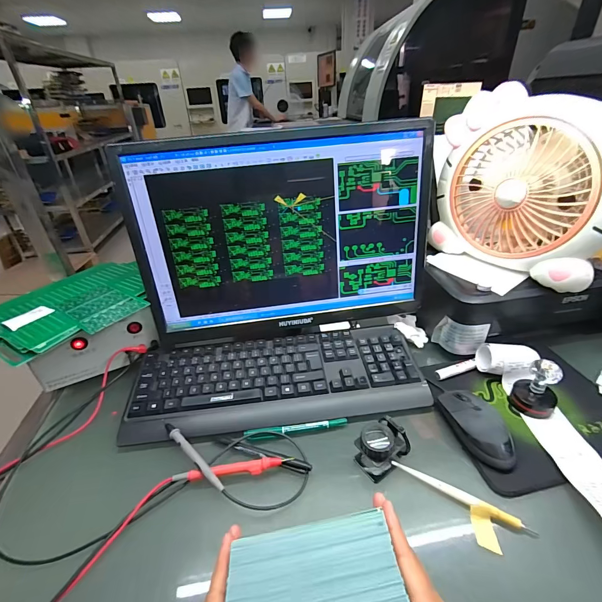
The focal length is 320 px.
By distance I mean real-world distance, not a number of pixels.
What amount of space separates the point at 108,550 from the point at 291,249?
41.4cm

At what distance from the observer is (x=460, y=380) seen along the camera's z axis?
50.7 cm

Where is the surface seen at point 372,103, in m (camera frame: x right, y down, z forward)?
(0.527, -1.451, 2.386)

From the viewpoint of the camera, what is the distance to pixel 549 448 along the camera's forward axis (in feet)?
1.351

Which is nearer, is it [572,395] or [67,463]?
[67,463]

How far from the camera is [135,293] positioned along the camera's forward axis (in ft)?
1.695

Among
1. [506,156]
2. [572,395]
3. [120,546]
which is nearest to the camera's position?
[120,546]

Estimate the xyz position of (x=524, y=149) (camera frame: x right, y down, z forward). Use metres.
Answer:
(0.376, -0.256, 0.547)

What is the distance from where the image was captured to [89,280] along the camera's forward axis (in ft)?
1.839

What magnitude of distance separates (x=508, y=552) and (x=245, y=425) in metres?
0.318

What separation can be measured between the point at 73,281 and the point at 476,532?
67.9 centimetres

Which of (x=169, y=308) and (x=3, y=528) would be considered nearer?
(x=3, y=528)

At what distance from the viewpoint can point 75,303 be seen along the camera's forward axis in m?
0.500

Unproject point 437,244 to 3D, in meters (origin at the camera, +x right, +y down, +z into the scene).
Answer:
(0.254, -0.105, 0.603)

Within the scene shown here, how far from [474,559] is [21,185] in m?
0.780

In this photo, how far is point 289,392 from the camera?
47.0 centimetres

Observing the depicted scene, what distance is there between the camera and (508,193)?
475 millimetres

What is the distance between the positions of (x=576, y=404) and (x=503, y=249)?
0.246 m

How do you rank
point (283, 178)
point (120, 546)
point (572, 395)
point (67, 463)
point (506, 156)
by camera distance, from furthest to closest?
point (283, 178) > point (506, 156) > point (572, 395) > point (67, 463) > point (120, 546)

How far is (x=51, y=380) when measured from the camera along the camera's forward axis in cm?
51.8

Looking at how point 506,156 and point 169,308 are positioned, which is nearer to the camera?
point 169,308

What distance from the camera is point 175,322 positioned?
0.518 m

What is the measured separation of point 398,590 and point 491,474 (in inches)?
8.55
